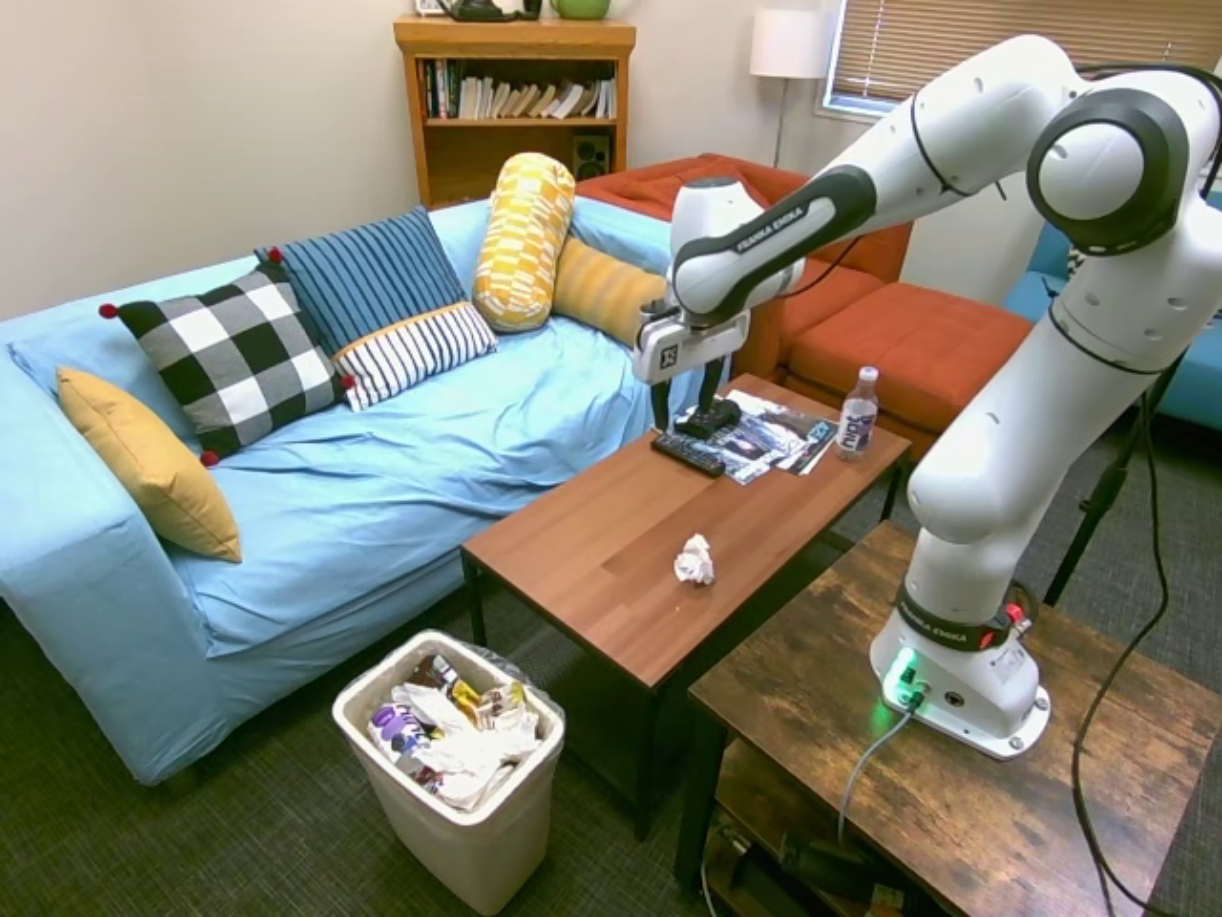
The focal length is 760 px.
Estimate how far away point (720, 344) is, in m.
1.079
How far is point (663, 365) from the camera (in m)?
1.017
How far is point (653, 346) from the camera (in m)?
0.987
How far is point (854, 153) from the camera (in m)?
0.728
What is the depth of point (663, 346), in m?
0.998
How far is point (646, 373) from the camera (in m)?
1.005
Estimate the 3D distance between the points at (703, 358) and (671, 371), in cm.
6.3
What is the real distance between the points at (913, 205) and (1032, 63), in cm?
14.4
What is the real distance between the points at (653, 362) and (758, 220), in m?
0.263
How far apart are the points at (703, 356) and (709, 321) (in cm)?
19.3
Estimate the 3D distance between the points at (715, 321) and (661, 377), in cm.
17.1
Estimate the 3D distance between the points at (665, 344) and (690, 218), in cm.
16.3
